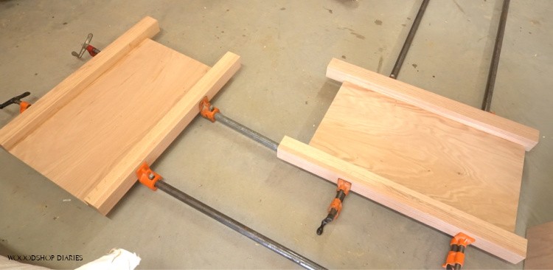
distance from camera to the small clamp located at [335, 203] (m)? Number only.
1.084
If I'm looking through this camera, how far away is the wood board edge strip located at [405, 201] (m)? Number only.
1.064
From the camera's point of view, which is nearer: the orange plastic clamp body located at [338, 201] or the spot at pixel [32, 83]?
orange plastic clamp body located at [338, 201]
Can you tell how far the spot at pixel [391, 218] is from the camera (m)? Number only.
1.159
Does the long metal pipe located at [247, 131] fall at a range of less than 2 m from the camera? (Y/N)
Y
